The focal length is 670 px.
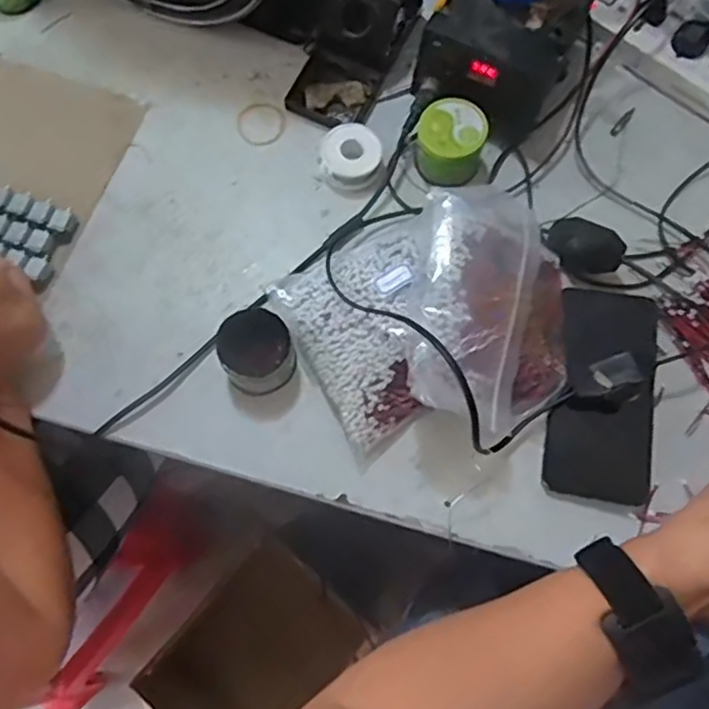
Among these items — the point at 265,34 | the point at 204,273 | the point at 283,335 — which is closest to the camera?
the point at 283,335

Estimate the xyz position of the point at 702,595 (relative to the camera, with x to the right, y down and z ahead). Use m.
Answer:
(0.166, 0.114, 0.328)

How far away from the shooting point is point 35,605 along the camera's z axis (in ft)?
1.560

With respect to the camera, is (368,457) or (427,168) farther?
(427,168)

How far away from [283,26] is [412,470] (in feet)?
1.424

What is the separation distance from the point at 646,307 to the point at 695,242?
0.076m

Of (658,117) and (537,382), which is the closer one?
(537,382)

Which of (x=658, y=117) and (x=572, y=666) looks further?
(x=658, y=117)

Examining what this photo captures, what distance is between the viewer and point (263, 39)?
63.3 centimetres

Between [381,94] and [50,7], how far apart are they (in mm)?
330

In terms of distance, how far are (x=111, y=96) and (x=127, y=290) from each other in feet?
0.614

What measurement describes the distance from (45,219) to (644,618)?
1.713 feet

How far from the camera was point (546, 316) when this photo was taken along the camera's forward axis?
512 millimetres

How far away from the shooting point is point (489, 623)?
35.4 centimetres

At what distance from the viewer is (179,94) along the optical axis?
23.86 inches

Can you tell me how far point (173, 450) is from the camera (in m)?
0.526

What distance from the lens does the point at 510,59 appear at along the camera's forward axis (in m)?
0.516

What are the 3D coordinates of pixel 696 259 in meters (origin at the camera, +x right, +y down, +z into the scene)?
(0.292, -0.082, 0.569)

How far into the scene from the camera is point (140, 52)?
0.624m

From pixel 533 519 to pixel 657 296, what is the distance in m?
0.211

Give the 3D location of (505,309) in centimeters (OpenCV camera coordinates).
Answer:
(10.8, -3.3, 48.0)

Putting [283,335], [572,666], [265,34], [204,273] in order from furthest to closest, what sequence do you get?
1. [265,34]
2. [204,273]
3. [283,335]
4. [572,666]

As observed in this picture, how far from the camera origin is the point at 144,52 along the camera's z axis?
625 mm
